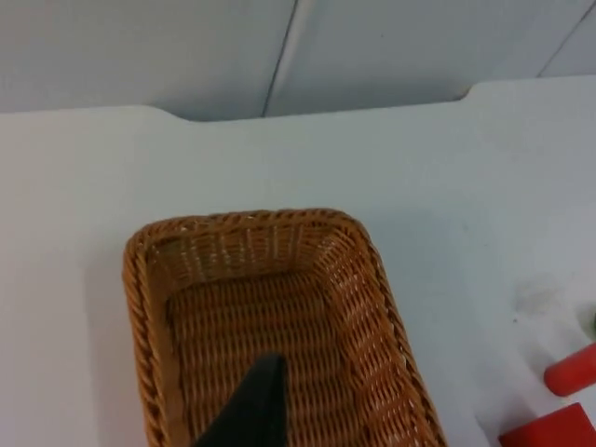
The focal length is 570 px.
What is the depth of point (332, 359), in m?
0.115
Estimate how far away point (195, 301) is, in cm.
43.9
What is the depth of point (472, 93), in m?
0.731
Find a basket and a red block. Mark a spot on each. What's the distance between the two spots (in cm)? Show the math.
Basket: at (226, 289), depth ~ 45.4 cm
Red block: at (565, 427), depth ~ 42.8 cm
Gap in the image plane ~ 27.5 cm
Depth gap = 45.4 - 42.8 = 2.6 cm
Straight-line distance = sqrt(gap in the image plane**2 + depth gap**2) = sqrt(27.5**2 + 2.6**2) = 27.6 cm
